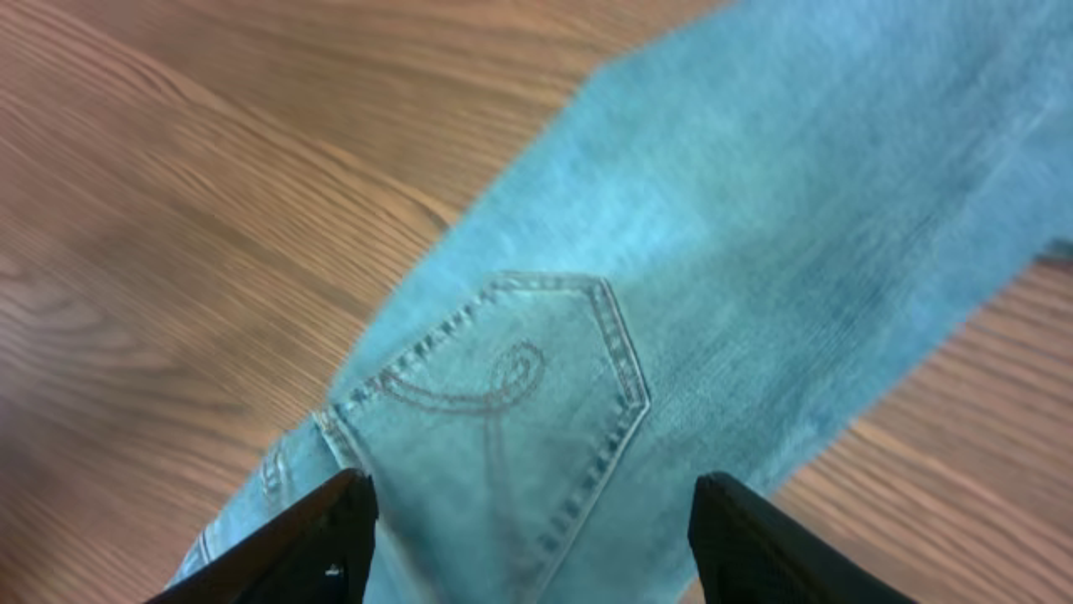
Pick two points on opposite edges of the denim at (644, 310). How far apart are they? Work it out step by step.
Actual size ≈ 20.8 cm
Edges: (512, 165), (791, 471)
Size in the image = √((791 - 512)² + (471 - 165)²) = 414 px
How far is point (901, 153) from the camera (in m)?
0.246
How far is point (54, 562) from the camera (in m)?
0.342
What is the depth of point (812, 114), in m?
0.245
